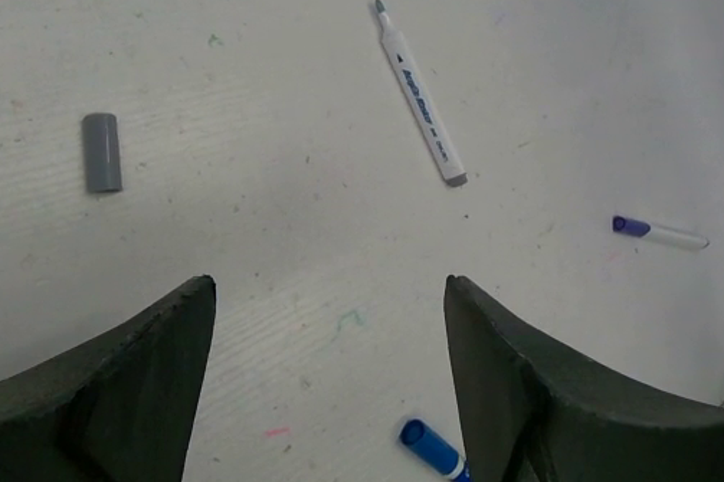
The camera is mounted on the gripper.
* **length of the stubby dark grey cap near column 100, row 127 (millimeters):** 31
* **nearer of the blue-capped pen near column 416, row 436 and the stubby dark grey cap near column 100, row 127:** stubby dark grey cap
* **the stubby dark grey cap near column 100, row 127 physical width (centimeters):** 1.3
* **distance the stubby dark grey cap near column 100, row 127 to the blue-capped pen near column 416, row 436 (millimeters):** 207
